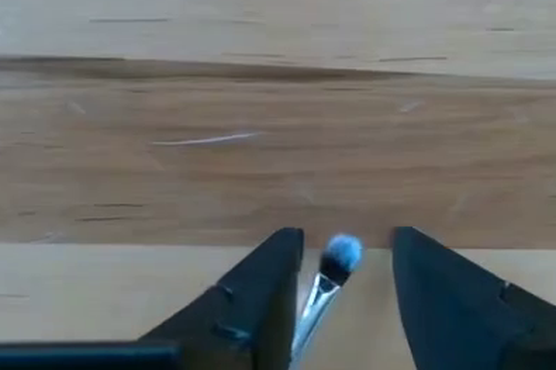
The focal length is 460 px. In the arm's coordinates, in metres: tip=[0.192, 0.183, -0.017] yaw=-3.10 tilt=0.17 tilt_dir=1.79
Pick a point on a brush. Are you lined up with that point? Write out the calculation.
Brush: at (342, 255)
Going straight down, the gripper lands at: (353, 243)
Offset right in the picture ~ -0.003 m
Offset up in the picture ~ 0.001 m
Picture right, in the arm's axes = (cos(yaw), sin(yaw)) = (cos(-3.10), sin(-3.10)) = (-0.999, -0.042)
Picture up, in the arm's axes = (-sin(yaw), cos(yaw)) = (0.042, -0.999)
Move = offset right * picture right + offset up * picture up = -0.003 * (-0.999, -0.042) + 0.001 * (0.042, -0.999) = (0.003, -0.001) m
Target = tip + move = (0.192, 0.183) + (0.003, -0.001) = (0.195, 0.182) m
Length of the move = sqrt(0.003**2 + (-0.001)**2) = 0.003 m
Lined up (within 0.02 m)? 0.003 < 0.02, so yes
